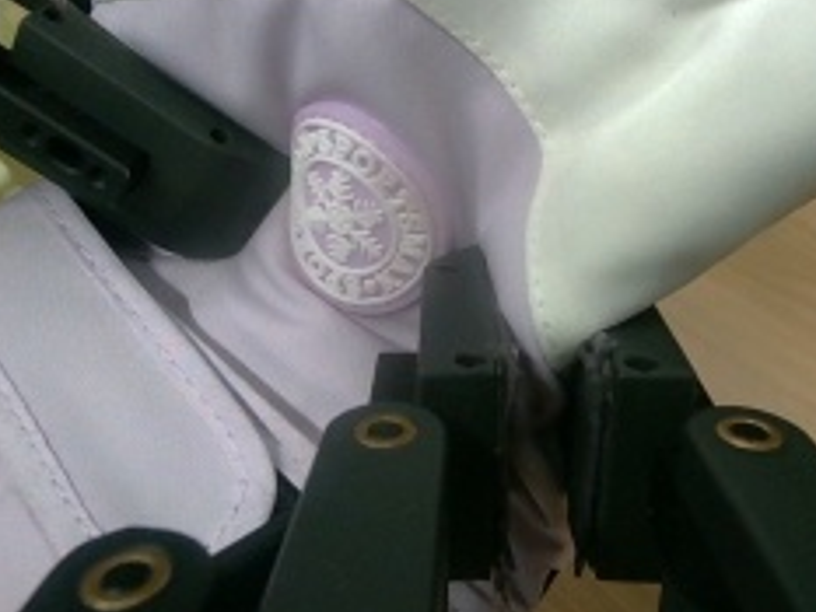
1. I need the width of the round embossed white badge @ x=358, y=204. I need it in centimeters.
2.0 cm
